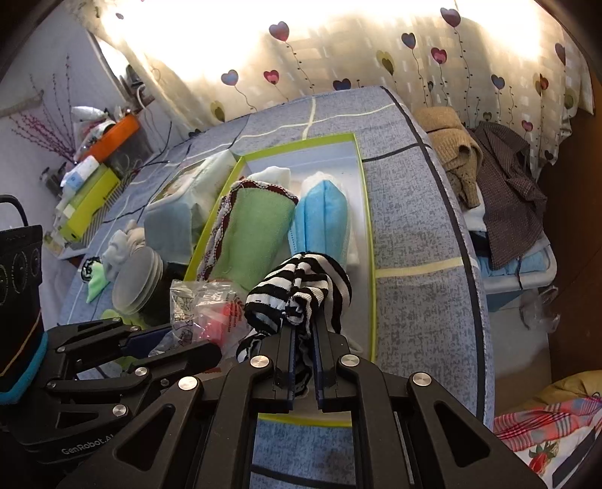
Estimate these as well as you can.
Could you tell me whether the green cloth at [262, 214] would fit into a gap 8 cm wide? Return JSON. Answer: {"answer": true}
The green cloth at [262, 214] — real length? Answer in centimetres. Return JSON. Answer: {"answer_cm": 6.9}
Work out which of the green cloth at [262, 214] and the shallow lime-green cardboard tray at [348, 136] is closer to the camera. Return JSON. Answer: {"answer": "green cloth"}
